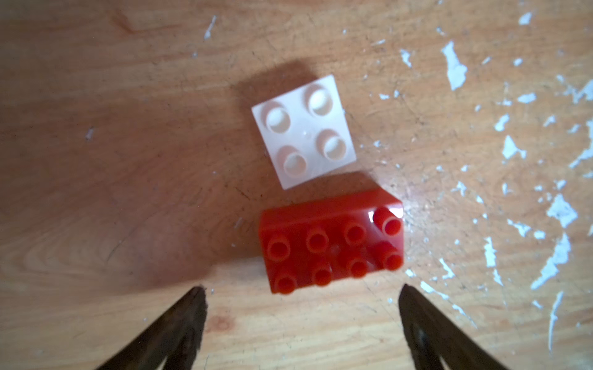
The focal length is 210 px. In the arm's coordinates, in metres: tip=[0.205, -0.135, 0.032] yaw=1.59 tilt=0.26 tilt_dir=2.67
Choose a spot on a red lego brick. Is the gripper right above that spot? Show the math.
Red lego brick: at (332, 243)
Where the gripper would land: (295, 268)
Offset right in the picture ≈ 0.013 m
Offset up in the picture ≈ 0.025 m
Picture right, in the arm's axes = (cos(yaw), sin(yaw)) = (cos(1.59), sin(1.59)) = (-0.019, 1.000)
Picture up, in the arm's axes = (-sin(yaw), cos(yaw)) = (-1.000, -0.019)
Move = offset right * picture right + offset up * picture up = 0.013 * (-0.019, 1.000) + 0.025 * (-1.000, -0.019) = (-0.025, 0.013) m
Goal = tip + move = (0.205, -0.135) + (-0.025, 0.013) = (0.180, -0.122) m
Length of the move = sqrt((-0.025)^2 + 0.013^2) = 0.028 m
Lined up (within 0.02 m)? 0.028 >= 0.02, so no
